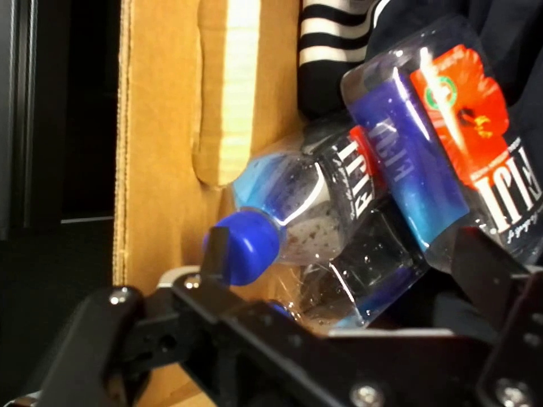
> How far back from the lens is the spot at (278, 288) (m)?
0.248 metres, roughly.
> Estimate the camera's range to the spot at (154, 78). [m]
Estimated at 0.181 metres.
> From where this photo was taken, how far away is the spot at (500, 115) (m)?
It's about 0.206 metres away.
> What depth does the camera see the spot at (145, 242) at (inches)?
I'd say 7.2 inches.
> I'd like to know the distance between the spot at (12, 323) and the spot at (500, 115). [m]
Roughly 2.440 metres.
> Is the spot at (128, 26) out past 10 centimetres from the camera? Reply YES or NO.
YES
